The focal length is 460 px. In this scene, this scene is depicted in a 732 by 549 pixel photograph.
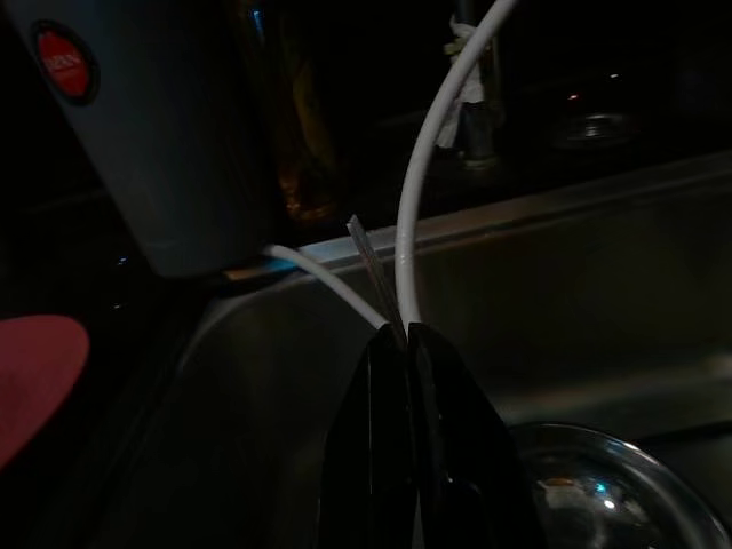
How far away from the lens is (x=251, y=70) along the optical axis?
0.334m

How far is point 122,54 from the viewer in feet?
0.898

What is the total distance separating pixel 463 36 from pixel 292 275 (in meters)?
0.235

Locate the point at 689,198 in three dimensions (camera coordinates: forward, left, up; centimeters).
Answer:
(34.8, -24.7, 5.3)

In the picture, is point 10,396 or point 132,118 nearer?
point 10,396

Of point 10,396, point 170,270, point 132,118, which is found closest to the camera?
point 10,396

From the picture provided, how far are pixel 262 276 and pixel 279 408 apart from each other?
109mm

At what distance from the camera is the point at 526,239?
1.198ft

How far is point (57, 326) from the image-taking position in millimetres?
274

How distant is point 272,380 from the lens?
361 mm

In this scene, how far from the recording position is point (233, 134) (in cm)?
32.6

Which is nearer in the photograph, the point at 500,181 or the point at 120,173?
the point at 120,173

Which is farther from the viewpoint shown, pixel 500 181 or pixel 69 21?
pixel 500 181

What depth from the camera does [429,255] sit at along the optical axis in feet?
1.201

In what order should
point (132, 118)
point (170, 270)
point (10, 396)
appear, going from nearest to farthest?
1. point (10, 396)
2. point (132, 118)
3. point (170, 270)

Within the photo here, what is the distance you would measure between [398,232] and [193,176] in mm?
158

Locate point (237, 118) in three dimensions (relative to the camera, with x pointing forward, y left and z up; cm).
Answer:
(32.9, 9.4, 10.8)

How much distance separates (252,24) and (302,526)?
0.384 meters

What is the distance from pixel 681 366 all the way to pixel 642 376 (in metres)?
0.033

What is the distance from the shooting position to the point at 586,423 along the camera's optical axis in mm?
395

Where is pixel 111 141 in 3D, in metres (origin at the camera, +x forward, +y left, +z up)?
(0.299, 0.169, 0.083)

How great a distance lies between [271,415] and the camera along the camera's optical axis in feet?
1.195

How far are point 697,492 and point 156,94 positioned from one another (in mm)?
434
